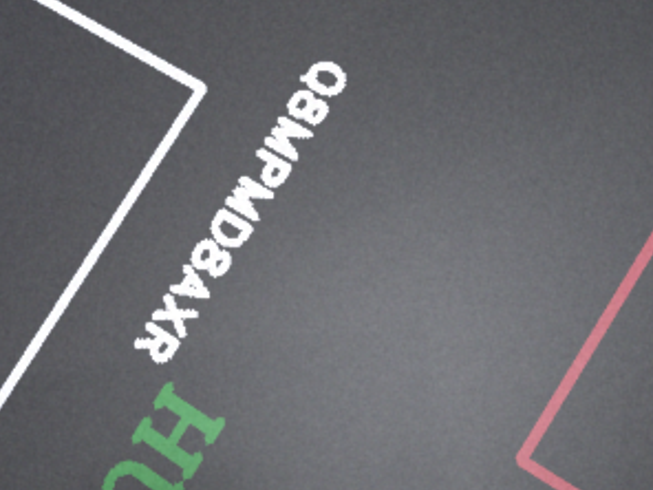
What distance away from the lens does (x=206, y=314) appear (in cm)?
15.0

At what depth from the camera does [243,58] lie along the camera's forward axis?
0.160m

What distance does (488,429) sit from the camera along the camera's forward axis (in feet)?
0.434

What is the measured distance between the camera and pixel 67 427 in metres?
0.151

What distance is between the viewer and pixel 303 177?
152mm

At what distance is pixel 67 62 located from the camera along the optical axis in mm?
170

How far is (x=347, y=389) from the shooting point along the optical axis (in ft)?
0.459

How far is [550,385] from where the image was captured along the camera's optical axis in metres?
0.132

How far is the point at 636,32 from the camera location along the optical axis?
0.143 m

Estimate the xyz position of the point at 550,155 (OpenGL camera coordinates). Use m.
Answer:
(0.037, 0.015, -0.141)
